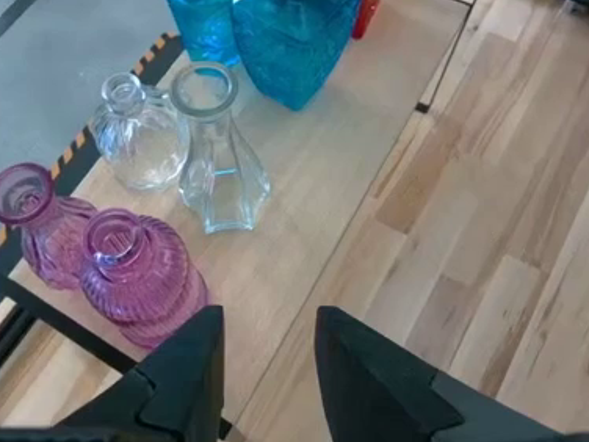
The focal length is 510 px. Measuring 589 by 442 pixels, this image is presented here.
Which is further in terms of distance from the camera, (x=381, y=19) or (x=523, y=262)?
(x=523, y=262)

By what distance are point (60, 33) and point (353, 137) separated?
170.8 centimetres

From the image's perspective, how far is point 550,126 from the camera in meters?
0.59

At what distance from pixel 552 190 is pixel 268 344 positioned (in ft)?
1.22

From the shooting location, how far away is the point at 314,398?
1.511 ft

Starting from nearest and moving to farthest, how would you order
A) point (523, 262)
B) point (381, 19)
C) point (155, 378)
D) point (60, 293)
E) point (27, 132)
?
1. point (155, 378)
2. point (60, 293)
3. point (381, 19)
4. point (523, 262)
5. point (27, 132)

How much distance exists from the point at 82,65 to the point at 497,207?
1557 mm

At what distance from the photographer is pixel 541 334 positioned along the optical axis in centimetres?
49.2

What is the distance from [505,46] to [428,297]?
32.9 centimetres

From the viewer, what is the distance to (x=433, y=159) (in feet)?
1.87

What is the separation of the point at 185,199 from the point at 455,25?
0.899 feet

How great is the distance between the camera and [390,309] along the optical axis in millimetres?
498

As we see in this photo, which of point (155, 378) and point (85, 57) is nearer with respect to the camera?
point (155, 378)

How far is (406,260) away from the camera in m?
0.52

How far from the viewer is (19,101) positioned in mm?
1616

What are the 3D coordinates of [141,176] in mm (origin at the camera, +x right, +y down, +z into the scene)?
(-117, -34, 377)

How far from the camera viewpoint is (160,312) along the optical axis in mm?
261

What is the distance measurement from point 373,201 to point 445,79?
0.598 ft

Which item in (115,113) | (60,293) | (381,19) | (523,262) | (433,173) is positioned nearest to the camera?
(60,293)

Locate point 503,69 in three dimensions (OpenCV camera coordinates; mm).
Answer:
(237, -173, 621)

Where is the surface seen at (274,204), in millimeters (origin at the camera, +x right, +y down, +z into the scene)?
(-16, -12, 378)

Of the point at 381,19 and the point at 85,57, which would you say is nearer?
the point at 381,19

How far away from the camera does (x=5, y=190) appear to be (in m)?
0.25
